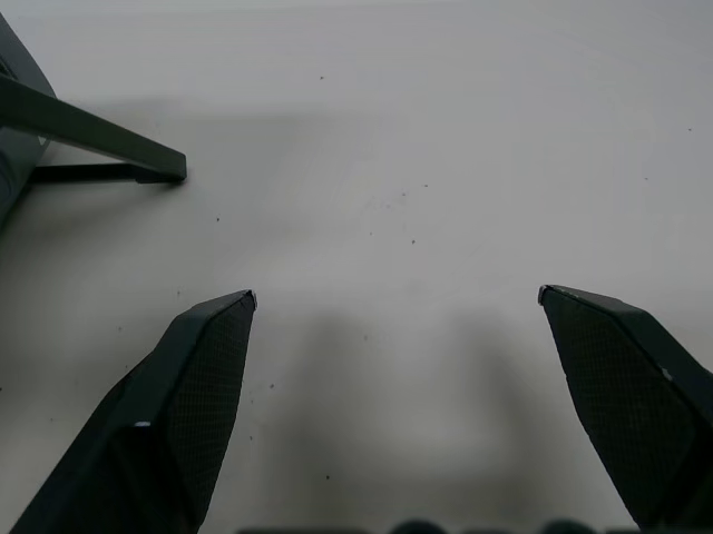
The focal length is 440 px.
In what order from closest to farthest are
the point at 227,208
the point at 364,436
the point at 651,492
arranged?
1. the point at 651,492
2. the point at 364,436
3. the point at 227,208

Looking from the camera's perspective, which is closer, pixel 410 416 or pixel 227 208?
pixel 410 416

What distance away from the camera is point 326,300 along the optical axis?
13.5cm

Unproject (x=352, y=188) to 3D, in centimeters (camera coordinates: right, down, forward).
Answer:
(0.1, -3.0, 16.7)

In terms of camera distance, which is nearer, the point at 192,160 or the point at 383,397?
the point at 383,397

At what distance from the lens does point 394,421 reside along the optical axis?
4.50 inches

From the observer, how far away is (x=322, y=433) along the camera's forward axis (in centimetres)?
11.2

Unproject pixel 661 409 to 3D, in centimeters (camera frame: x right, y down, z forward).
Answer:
(4.6, 2.1, 6.4)

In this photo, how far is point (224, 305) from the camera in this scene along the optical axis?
86 millimetres

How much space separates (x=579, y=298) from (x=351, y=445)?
0.211ft

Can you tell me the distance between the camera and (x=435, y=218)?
0.16 metres

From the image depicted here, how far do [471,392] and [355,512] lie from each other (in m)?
0.04

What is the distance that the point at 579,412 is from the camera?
8.7 centimetres

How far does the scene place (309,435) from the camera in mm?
112

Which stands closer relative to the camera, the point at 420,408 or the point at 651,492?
the point at 651,492

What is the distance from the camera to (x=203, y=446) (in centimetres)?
7.2

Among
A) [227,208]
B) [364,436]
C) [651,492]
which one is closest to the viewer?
[651,492]

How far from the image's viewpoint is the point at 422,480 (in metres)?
0.10

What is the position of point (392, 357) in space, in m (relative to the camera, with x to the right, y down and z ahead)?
(0.012, 0.026, 0.124)

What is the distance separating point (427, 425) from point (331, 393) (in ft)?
0.09

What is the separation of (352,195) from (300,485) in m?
0.10

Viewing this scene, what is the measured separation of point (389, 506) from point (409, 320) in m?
0.05

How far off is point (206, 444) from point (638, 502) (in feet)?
0.23
